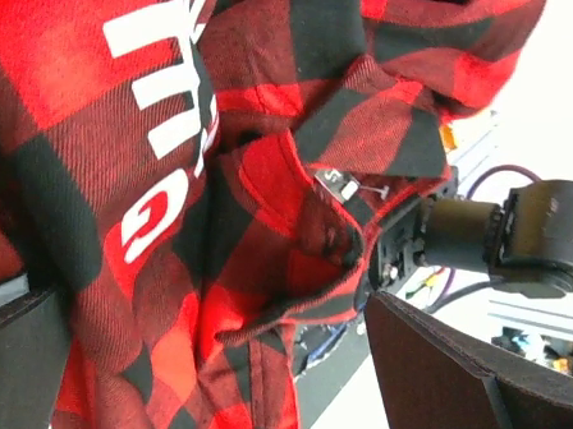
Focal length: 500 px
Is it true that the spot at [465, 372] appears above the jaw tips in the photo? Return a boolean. False
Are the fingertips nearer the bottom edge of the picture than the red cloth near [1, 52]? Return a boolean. True
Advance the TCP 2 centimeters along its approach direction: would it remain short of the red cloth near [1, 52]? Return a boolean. False
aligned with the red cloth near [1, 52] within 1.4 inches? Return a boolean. False
